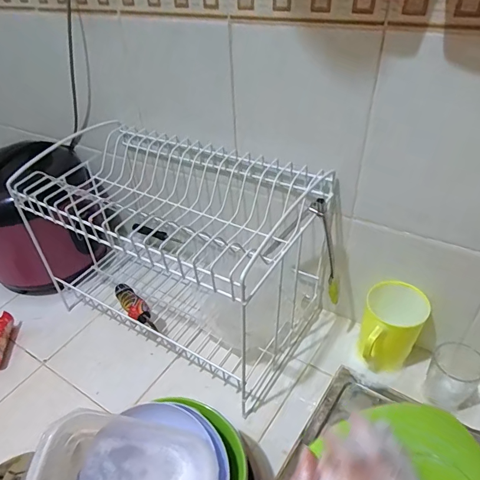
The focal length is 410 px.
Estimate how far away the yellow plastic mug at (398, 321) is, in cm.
62.7
